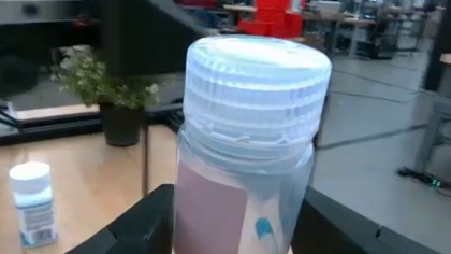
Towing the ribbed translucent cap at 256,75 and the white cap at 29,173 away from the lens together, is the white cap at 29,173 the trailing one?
no
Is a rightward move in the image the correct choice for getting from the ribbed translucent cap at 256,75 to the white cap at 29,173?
no
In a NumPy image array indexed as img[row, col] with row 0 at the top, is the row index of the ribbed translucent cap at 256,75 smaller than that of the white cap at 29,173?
yes
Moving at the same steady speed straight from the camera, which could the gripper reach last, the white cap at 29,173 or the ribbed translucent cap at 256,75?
the white cap
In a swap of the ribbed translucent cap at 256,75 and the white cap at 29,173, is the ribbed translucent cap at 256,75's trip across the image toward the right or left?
left
